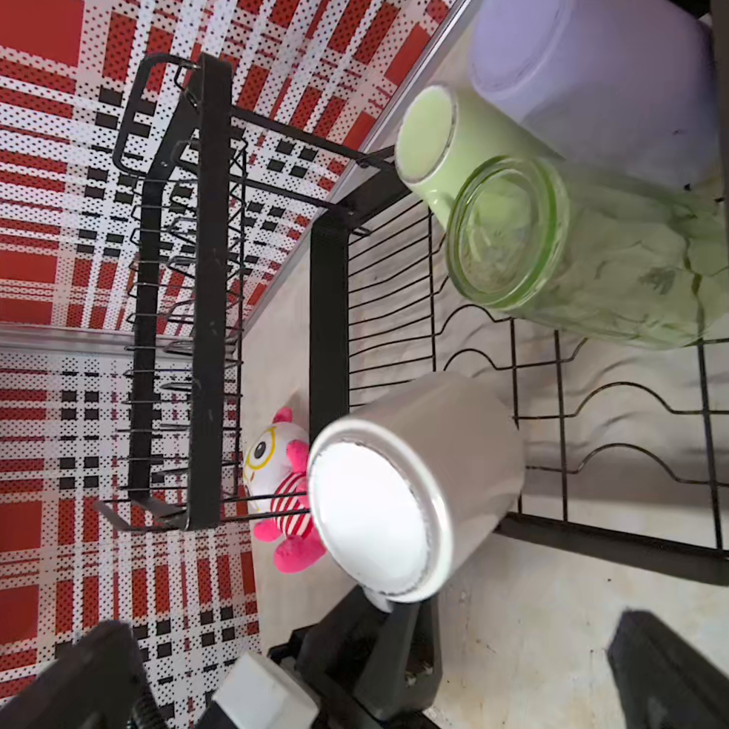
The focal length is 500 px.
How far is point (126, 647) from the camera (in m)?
0.10
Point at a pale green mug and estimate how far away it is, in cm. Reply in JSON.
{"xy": [456, 131], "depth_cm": 30.1}
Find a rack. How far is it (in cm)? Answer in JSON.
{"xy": [392, 322], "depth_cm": 52.9}
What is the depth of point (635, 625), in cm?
9.0
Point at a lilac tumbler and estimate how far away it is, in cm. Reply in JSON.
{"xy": [590, 60], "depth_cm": 21.8}
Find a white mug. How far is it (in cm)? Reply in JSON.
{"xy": [417, 464], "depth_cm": 21.1}
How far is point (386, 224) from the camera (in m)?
0.54
